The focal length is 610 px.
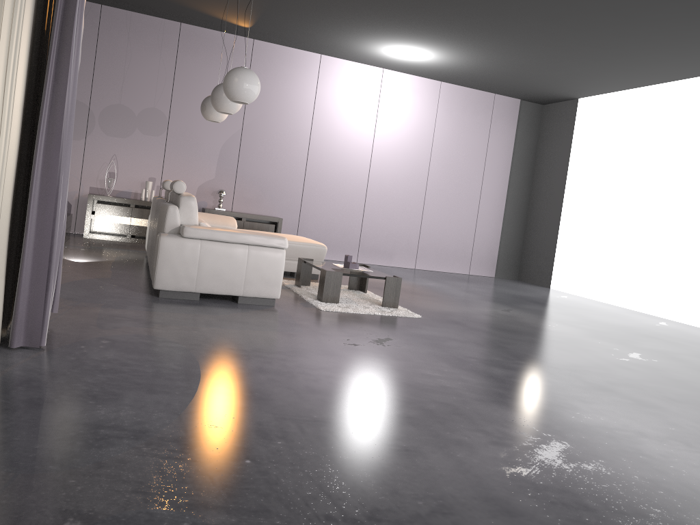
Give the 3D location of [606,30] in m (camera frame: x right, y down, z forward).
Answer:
(2.65, -2.09, 6.26)

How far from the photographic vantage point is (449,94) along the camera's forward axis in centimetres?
963

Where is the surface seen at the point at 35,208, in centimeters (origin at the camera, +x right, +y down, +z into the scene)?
(-137, -10, 264)

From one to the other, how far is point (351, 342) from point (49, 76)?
220cm

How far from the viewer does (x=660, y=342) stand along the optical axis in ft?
17.9

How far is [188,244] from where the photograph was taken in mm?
4347

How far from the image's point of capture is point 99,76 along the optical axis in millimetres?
7907

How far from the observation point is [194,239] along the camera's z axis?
4381 mm

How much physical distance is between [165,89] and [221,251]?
15.0 ft

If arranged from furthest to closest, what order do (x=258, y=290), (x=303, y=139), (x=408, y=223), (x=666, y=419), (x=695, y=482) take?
(x=408, y=223)
(x=303, y=139)
(x=258, y=290)
(x=666, y=419)
(x=695, y=482)

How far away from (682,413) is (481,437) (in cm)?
144

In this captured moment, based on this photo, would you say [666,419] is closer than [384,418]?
No

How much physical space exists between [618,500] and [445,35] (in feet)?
20.1

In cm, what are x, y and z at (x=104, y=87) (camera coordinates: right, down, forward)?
(-322, -190, 794)

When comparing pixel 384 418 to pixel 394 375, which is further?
pixel 394 375

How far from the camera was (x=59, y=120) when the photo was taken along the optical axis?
263 centimetres

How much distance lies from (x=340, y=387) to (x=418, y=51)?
617cm

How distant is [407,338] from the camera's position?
13.4 ft

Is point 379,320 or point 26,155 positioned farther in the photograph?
point 379,320

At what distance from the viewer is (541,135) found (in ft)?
33.5

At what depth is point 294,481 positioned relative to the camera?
70.1 inches

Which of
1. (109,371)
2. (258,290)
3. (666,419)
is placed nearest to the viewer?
(109,371)

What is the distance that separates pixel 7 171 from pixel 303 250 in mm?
4086
